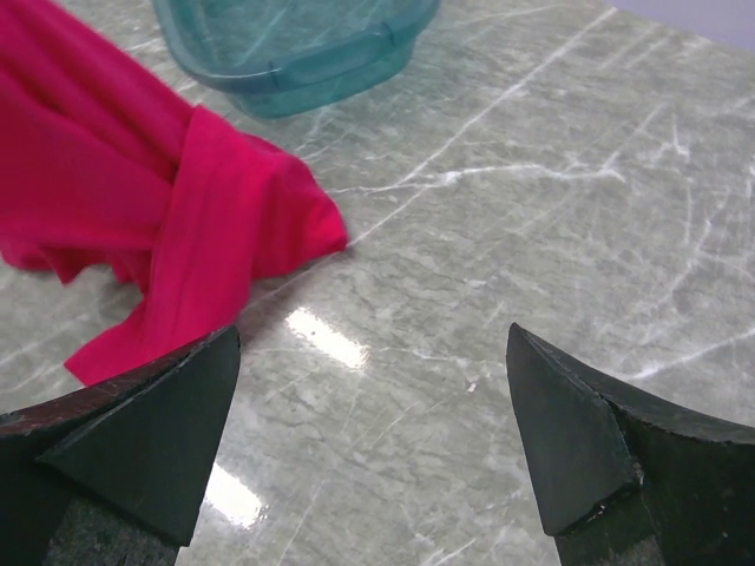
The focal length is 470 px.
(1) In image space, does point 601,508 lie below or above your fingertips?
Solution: Point 601,508 appears below the fingertips in the photo.
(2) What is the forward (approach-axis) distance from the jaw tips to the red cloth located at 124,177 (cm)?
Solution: Looking down the gripper's axis, the fingertips are behind the red cloth located at 124,177 by 19 cm.
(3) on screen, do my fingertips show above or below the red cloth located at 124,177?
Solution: In the picture, the fingertips are below the red cloth located at 124,177.
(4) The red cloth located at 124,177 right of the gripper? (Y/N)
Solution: N
